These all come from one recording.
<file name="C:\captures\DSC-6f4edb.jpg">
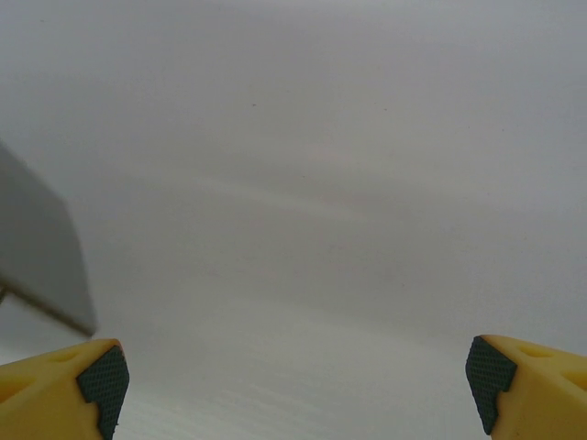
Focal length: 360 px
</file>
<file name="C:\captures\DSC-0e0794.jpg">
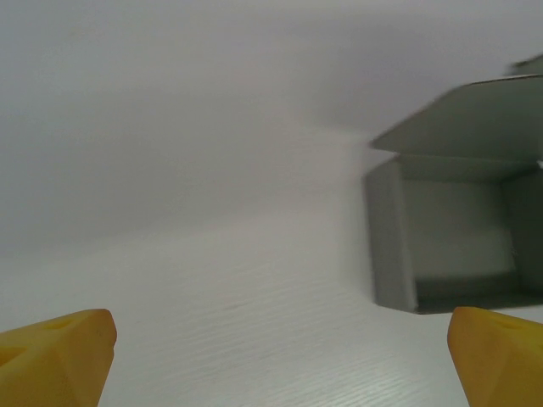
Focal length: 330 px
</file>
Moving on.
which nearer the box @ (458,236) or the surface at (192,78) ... The surface at (192,78).
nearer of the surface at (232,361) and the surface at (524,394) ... The surface at (524,394).
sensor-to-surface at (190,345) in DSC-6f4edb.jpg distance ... 21.6 centimetres.
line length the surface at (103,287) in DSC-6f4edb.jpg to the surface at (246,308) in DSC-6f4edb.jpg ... 9.6 centimetres.
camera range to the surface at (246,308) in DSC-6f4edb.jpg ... 22.2 centimetres.
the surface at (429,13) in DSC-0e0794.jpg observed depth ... 33.5 centimetres.
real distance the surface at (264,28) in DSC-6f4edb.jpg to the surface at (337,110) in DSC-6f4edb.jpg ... 10.5 centimetres.
